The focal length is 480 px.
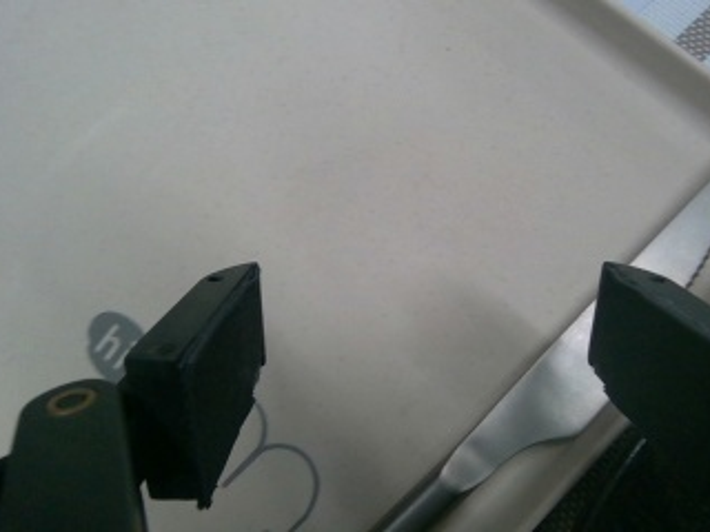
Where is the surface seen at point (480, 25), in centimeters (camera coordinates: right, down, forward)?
(4.2, -8.0, 15.8)

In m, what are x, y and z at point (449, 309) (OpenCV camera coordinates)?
(0.028, 0.013, 0.143)

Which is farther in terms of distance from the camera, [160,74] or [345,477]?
[160,74]

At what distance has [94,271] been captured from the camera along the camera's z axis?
162 millimetres

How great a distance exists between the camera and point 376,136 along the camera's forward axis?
0.514 feet

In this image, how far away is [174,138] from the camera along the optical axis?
167mm

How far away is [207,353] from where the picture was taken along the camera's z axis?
2.83 inches

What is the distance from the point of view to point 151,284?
0.519 ft

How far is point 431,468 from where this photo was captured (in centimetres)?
13.5

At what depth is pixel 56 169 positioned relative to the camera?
171 millimetres

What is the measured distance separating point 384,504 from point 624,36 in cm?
15.8

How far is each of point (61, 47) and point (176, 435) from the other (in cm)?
17.4

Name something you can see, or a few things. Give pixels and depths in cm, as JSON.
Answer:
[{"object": "knife", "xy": [566, 384], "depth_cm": 13.1}]

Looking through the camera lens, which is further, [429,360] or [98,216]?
[98,216]

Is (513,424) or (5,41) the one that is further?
(5,41)

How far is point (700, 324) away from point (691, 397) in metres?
0.011

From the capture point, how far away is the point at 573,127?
147 millimetres

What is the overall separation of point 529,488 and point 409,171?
0.322ft
